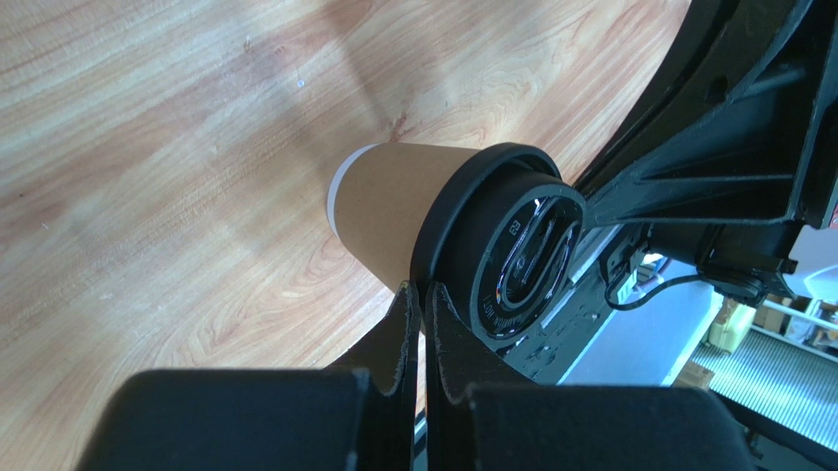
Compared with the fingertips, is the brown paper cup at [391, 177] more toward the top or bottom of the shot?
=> top
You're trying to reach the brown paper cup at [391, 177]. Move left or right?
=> left
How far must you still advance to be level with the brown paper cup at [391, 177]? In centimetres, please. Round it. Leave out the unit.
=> 5
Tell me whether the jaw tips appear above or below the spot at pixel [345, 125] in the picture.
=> below
